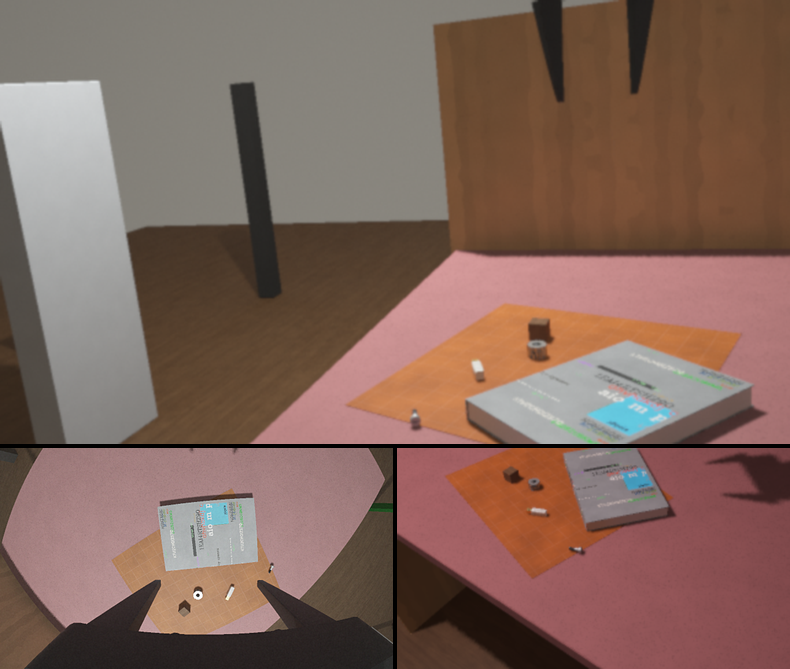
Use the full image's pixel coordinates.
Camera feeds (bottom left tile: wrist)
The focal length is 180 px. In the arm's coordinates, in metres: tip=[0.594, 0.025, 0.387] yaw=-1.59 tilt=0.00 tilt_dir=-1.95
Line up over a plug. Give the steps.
Plug: at (229, 592)
Where the gripper would land: (202, 541)
Offset right in the picture ≈ 0.078 m
Offset up in the picture ≈ -0.142 m
Picture right, in the arm's axes = (cos(yaw), sin(yaw)) = (cos(-1.59), sin(-1.59)) = (-0.019, -1.000)
Picture up, in the arm's axes = (-sin(yaw), cos(yaw)) = (1.000, -0.019)
Move = offset right · picture right + offset up · picture up = 0.078 · (-0.019, -1.000) + (-0.142) · (1.000, -0.019) = (-0.143, -0.075) m
New position = tip + move = (0.594, 0.025) + (-0.143, -0.075) = (0.451, -0.050) m
Length of the move = √((-0.143)² + (-0.075)²) = 0.161 m
Lined up before the move (within 0.02 m)? 0.161 ≥ 0.02, so no
